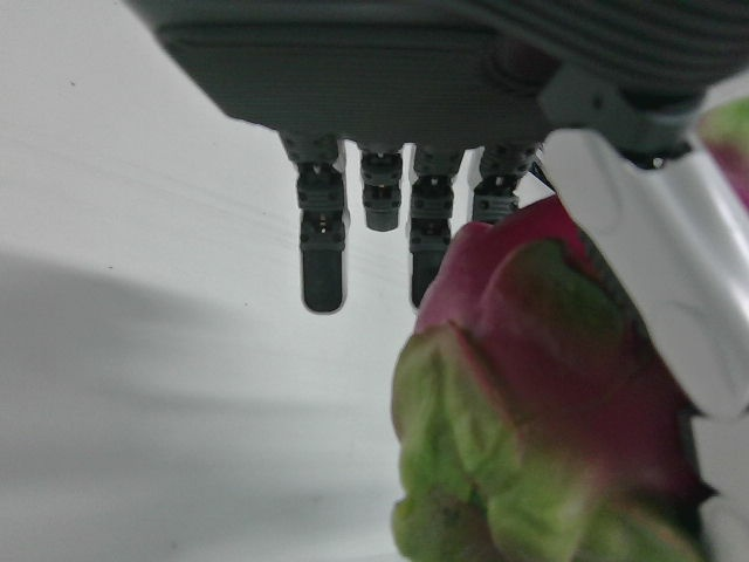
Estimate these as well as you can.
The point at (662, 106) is 292 millimeters above the work surface.
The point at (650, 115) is 291 millimeters above the work surface.
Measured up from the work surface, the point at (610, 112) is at 287 millimeters.
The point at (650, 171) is 287 millimeters above the work surface.
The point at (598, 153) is 282 millimeters above the work surface.
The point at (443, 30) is 274 millimeters above the work surface.
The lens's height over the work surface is 295 millimeters.
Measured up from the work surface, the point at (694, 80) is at 297 millimeters.
